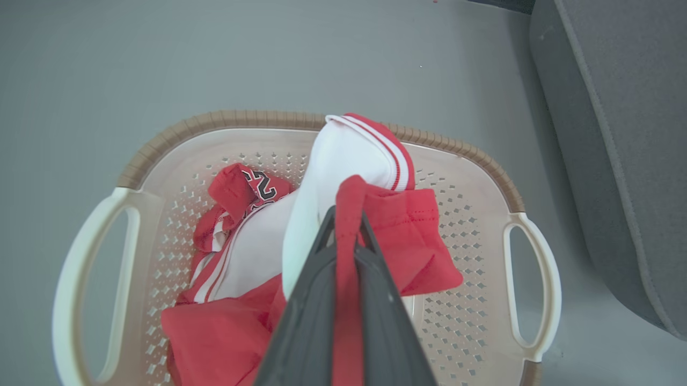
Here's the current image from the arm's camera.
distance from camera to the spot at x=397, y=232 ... 131 millimetres
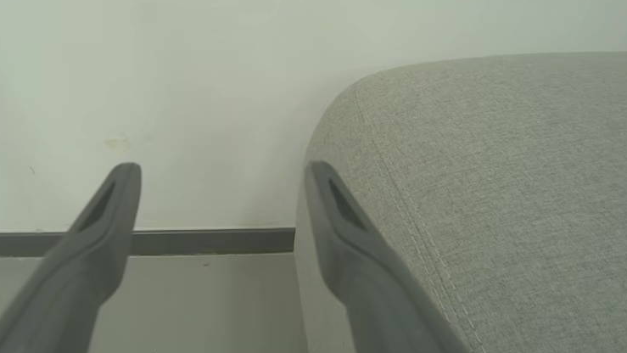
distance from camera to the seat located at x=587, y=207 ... 226 millimetres
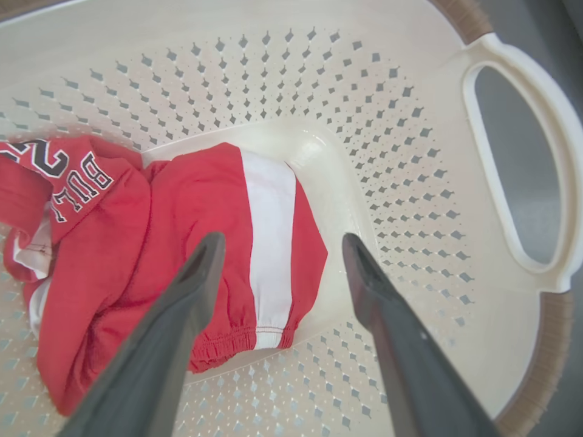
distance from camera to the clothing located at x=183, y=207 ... 206 millimetres
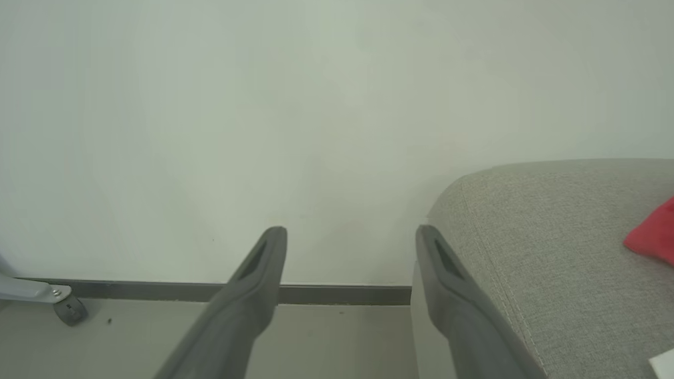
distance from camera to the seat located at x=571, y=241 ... 232 millimetres
